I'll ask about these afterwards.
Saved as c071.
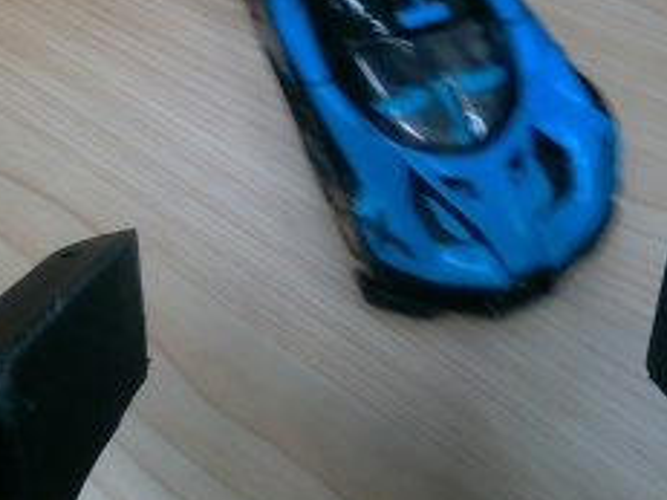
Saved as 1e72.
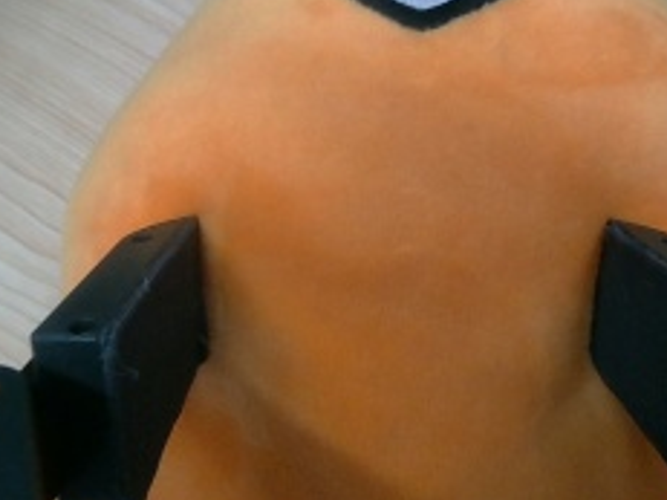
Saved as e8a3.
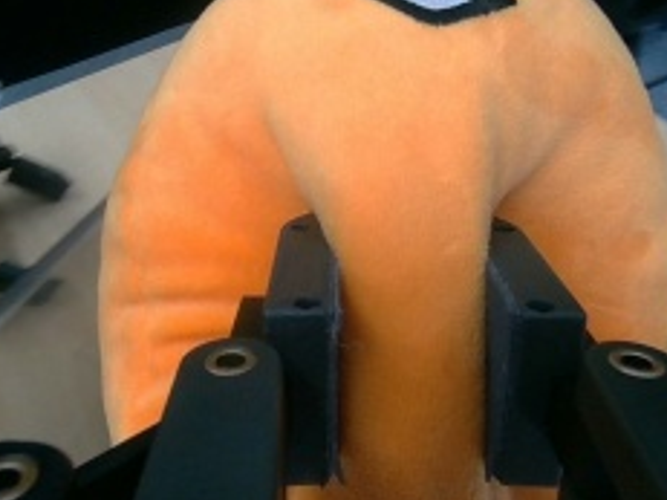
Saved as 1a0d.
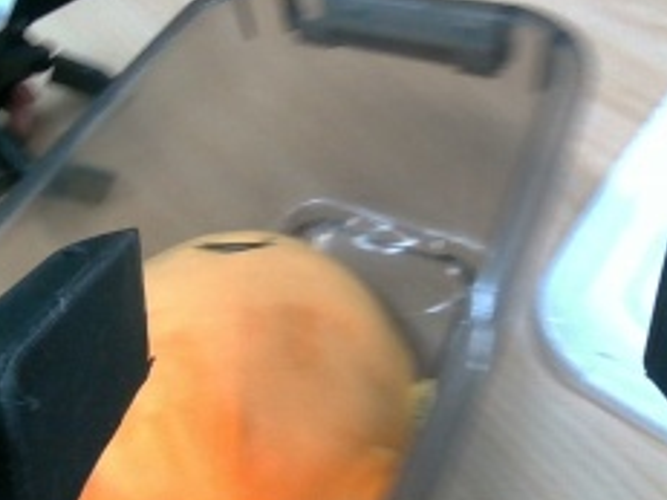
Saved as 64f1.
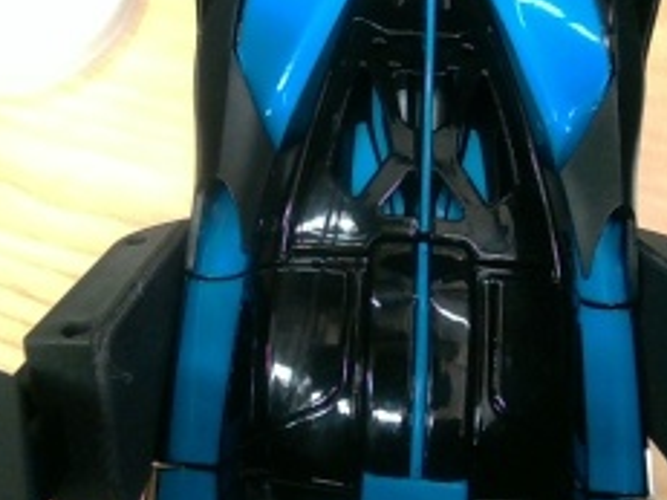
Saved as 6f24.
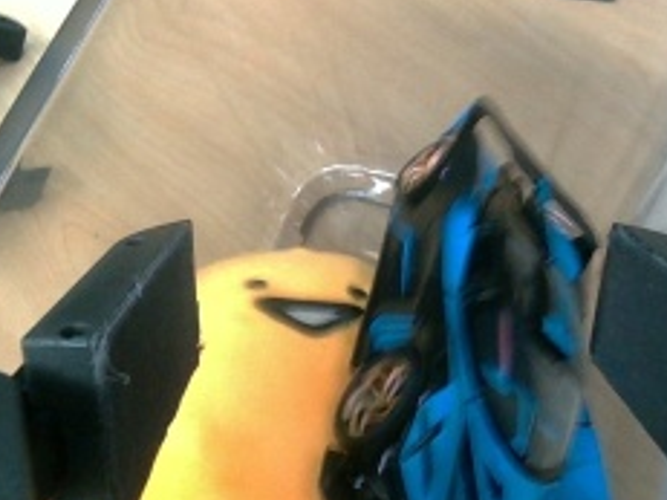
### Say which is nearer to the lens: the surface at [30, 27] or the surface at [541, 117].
surface at [541, 117]

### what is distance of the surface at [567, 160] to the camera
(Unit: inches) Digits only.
10.0

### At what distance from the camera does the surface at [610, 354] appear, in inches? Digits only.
4.0

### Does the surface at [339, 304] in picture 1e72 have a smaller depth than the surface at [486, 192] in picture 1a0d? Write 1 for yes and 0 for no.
1

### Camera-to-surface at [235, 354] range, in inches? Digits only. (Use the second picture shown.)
3.9

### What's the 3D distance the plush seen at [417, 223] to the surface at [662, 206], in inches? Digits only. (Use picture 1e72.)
1.5

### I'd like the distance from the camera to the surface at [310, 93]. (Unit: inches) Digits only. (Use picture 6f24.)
11.4

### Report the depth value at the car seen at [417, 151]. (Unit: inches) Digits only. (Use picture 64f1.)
3.5

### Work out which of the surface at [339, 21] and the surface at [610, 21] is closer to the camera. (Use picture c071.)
surface at [339, 21]

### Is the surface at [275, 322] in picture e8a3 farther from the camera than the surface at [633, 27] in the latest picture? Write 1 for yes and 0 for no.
0

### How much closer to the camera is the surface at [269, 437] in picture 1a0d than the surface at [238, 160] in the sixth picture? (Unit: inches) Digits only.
4.6

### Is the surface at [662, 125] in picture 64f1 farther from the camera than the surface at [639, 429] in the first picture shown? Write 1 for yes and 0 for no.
1

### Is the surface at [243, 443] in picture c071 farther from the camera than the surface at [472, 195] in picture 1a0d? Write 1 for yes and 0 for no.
0

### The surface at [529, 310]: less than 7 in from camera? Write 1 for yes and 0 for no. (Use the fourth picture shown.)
0

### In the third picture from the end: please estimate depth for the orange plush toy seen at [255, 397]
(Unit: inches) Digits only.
6.8

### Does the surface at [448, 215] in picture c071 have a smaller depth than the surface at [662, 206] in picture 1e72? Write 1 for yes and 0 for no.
0

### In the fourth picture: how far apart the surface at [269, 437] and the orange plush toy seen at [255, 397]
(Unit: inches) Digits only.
0.5

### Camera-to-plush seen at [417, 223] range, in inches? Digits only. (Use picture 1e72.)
3.7

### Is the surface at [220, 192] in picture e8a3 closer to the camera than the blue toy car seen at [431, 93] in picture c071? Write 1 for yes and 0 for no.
1

